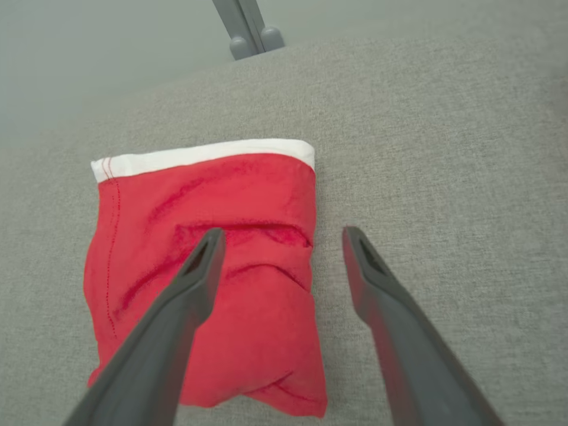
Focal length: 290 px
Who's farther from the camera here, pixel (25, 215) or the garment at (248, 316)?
Pixel (25, 215) is further away.
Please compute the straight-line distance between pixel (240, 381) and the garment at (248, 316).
Somewhere around 29 millimetres.
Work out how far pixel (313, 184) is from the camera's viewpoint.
I'd estimate 188 millimetres.
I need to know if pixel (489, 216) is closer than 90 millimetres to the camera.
no
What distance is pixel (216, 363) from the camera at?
It's about 142 millimetres away.
